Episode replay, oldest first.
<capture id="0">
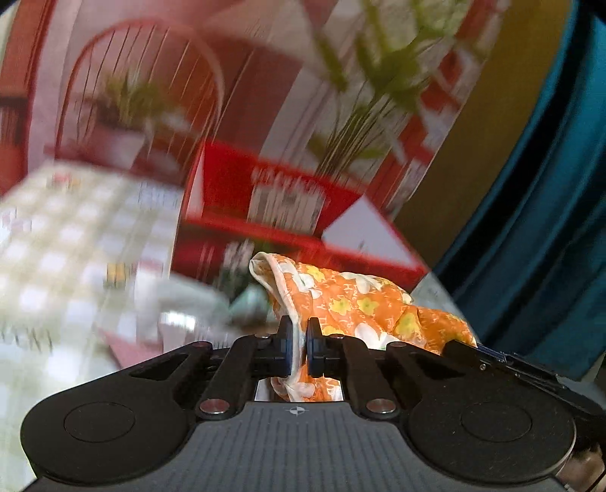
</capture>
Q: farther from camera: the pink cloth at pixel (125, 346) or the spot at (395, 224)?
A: The spot at (395, 224)
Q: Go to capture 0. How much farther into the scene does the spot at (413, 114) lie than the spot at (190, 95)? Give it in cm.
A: 8.8 cm
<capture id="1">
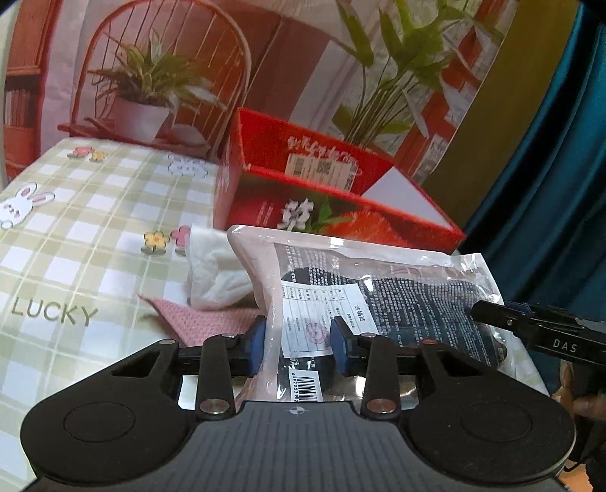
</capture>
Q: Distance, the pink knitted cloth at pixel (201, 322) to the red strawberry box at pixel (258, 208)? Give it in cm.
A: 11.2 cm
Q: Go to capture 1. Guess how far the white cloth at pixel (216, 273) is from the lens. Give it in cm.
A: 22.6 cm
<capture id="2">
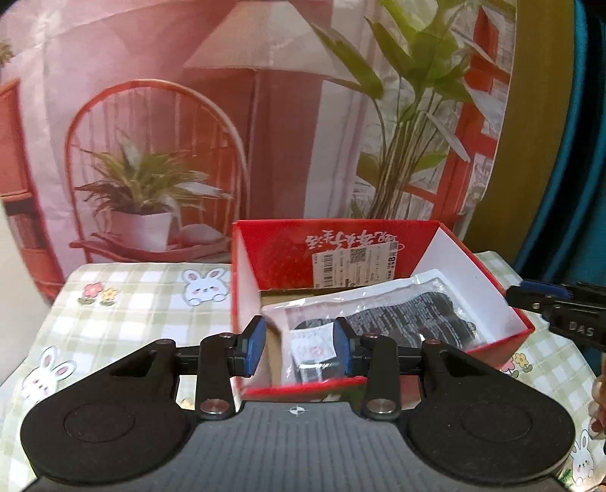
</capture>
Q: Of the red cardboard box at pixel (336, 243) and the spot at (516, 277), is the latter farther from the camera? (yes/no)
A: Yes
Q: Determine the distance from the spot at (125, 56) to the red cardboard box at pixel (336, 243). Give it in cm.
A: 46.3 cm
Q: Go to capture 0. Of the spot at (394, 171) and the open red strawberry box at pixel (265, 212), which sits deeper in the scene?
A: The spot at (394, 171)
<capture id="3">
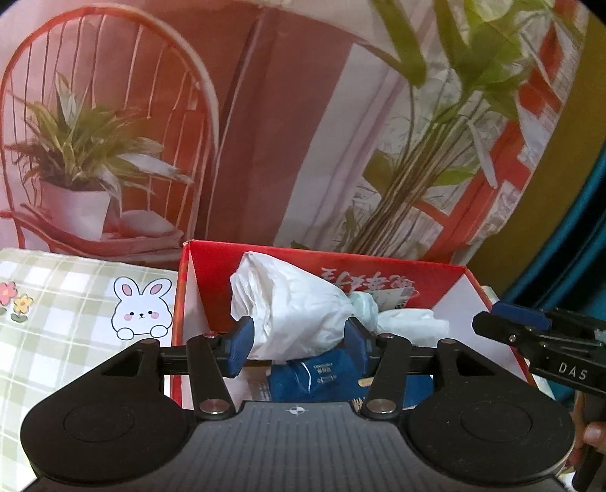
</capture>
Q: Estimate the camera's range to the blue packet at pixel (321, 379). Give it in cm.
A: 18.7 cm
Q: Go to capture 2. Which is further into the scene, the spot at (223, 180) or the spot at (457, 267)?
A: The spot at (223, 180)
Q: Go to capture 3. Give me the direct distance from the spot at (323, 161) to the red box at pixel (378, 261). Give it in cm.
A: 16.9 cm
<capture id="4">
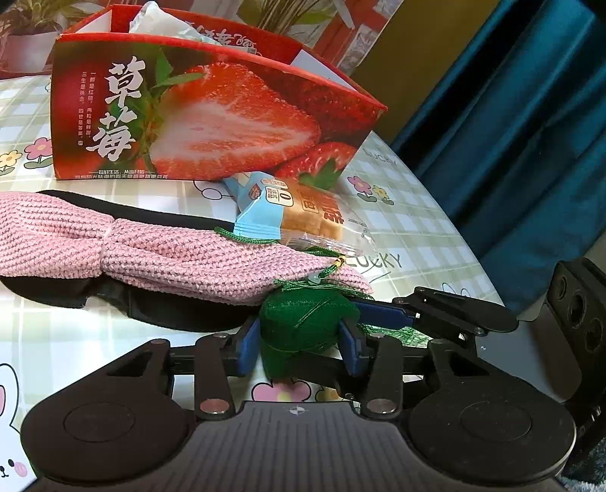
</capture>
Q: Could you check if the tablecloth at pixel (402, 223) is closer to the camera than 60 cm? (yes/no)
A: Yes
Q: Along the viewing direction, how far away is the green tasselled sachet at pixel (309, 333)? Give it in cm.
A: 13.1 cm
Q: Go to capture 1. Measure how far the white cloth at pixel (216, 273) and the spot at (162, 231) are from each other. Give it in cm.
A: 12.2 cm
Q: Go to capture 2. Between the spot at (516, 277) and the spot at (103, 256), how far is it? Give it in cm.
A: 91.3 cm
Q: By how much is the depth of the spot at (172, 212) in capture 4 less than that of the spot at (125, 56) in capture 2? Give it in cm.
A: 11.1 cm
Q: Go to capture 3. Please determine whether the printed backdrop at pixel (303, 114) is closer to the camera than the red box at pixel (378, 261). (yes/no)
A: No
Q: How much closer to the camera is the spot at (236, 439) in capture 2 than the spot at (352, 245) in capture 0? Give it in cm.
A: 40.9 cm
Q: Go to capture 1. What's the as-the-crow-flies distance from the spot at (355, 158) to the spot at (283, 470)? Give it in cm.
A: 47.1 cm
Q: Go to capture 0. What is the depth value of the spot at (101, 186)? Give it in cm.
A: 38.5 cm
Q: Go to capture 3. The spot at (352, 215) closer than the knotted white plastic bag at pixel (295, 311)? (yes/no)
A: No
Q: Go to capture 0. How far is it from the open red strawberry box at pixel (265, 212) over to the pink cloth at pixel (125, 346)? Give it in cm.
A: 32.0 cm
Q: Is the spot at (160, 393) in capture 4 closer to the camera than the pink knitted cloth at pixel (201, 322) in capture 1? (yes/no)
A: Yes
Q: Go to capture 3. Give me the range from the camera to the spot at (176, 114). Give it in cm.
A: 26.0 cm
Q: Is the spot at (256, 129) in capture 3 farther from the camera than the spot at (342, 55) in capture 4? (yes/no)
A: No
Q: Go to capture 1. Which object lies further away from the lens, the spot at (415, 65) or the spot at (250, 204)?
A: The spot at (415, 65)
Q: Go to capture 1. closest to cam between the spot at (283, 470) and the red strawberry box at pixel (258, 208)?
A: The spot at (283, 470)
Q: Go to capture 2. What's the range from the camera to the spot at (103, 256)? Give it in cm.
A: 51.7 cm
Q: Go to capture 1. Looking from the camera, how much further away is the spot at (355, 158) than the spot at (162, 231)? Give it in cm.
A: 15.4 cm
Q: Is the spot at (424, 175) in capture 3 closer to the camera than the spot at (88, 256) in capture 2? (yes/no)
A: Yes
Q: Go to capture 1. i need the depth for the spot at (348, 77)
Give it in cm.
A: 48.9 cm
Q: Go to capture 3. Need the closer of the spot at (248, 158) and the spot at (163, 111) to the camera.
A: The spot at (163, 111)
